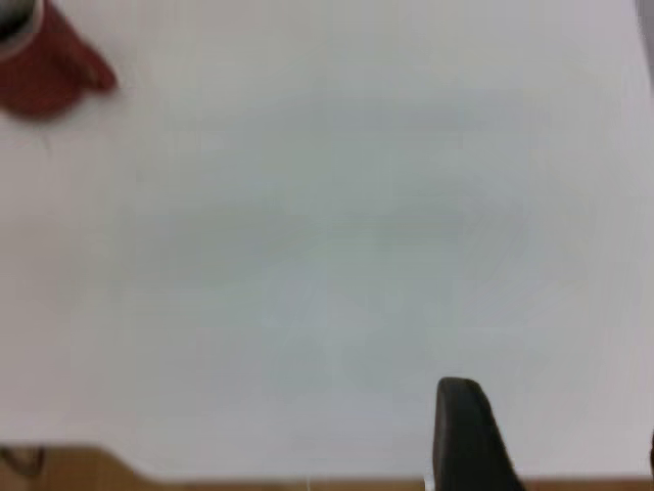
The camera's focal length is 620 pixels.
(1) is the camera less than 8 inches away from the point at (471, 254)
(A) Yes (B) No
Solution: B
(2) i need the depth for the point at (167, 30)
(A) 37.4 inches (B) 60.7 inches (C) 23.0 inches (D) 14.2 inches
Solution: C
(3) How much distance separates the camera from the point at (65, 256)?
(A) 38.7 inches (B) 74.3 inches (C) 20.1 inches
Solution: C
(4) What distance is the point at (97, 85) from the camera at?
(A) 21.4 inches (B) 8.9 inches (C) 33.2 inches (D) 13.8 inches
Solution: A
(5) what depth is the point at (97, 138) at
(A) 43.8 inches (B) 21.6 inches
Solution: B
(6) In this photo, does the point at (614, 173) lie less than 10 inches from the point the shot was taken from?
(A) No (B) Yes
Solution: A
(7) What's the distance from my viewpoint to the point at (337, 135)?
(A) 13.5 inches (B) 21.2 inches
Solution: B
